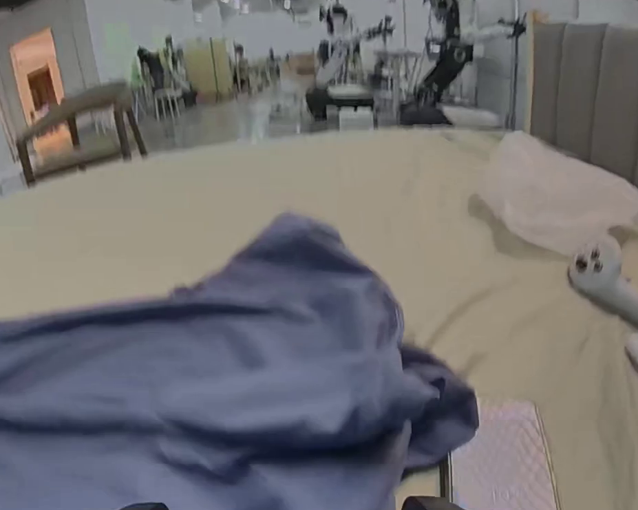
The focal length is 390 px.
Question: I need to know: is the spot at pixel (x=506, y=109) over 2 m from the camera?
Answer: Yes

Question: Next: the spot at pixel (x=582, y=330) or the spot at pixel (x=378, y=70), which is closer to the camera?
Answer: spot at pixel (x=582, y=330)

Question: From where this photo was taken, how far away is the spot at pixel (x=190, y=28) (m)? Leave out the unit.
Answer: 6.37

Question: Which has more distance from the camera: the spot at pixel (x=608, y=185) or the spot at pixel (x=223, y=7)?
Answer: spot at pixel (x=223, y=7)

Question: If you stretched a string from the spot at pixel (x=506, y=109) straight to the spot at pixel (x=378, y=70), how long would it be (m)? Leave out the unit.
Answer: 1.48

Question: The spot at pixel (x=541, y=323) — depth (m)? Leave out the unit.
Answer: 0.33

